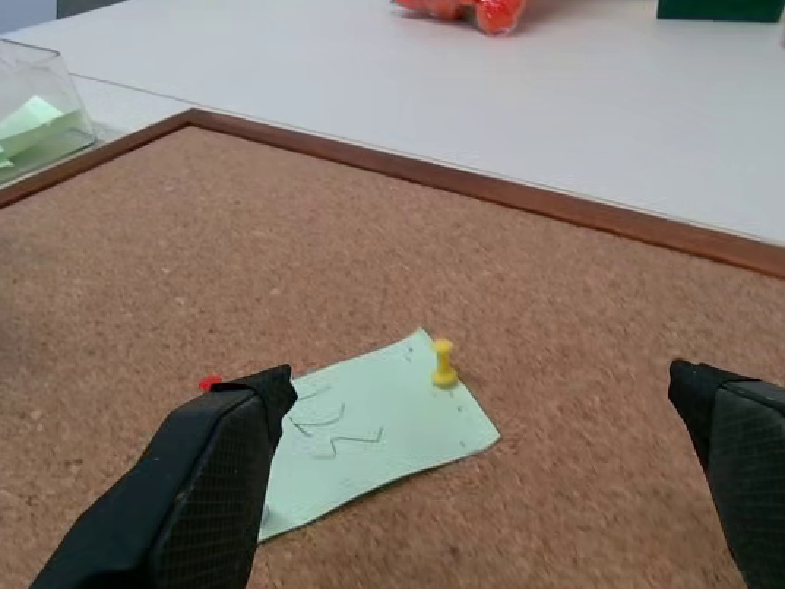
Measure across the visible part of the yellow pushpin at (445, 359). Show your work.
Actual size ≈ 1.5 cm
Edge pixels: (445, 338), (445, 388)
Size in pixels = 388 - 338 = 50 px
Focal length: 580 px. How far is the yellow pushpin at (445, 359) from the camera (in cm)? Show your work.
Distance = focal length * actual size / size in pixels = 580 * 1.5 / 50 = 17.4 cm
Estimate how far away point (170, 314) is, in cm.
21.0
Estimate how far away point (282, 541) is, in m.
0.139
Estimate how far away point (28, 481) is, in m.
0.158
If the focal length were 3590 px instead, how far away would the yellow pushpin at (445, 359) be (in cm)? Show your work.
Distance = focal length * actual size / size in pixels = 3590 * 1.5 / 50 = 107.7 cm
